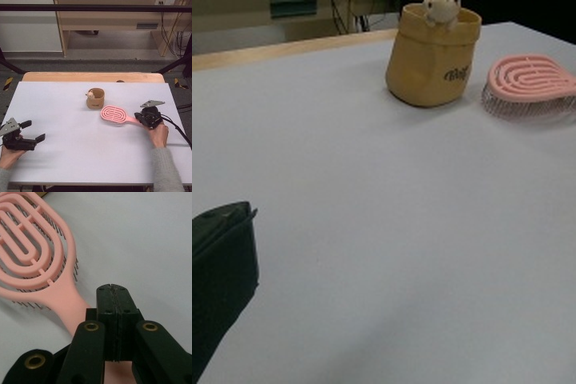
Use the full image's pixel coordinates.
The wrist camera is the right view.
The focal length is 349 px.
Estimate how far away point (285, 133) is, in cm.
27.6
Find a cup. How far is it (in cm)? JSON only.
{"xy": [432, 57], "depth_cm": 30.4}
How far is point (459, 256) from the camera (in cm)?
19.8
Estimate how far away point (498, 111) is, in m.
0.348
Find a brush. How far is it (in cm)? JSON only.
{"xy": [527, 84], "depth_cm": 34.3}
